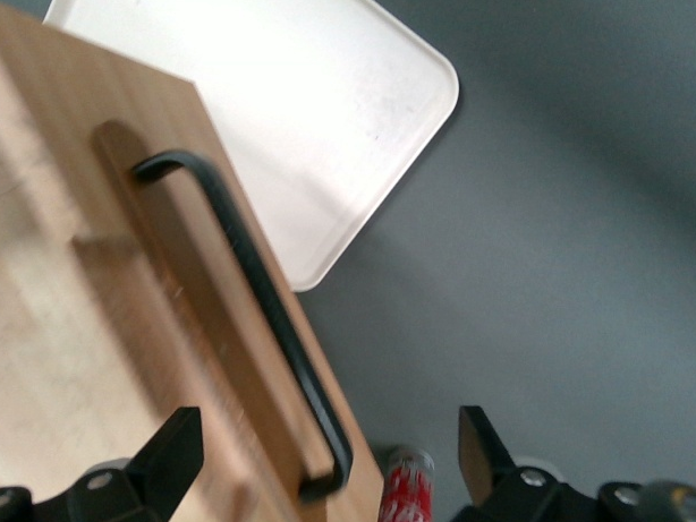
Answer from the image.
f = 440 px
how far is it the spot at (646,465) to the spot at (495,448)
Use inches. Between the spot at (646,465) and the spot at (495,448), the distance is 17.9 inches.
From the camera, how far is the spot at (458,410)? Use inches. From where the picture was taken, the spot at (458,410) is about 18.3 inches away.
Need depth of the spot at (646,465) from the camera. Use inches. In camera coordinates, the spot at (646,465) has a depth of 17.3 inches.
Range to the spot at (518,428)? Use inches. The distance between the lens and the spot at (518,428) is 18.0 inches.
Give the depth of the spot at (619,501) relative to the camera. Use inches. Measured from the camera, the spot at (619,501) is 3.5 inches away.
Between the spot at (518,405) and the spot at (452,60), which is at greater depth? In terms of distance to the camera, between the spot at (518,405) and the spot at (452,60) the larger belongs to the spot at (518,405).
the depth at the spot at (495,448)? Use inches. The range from the camera to the spot at (495,448) is 4.4 inches.
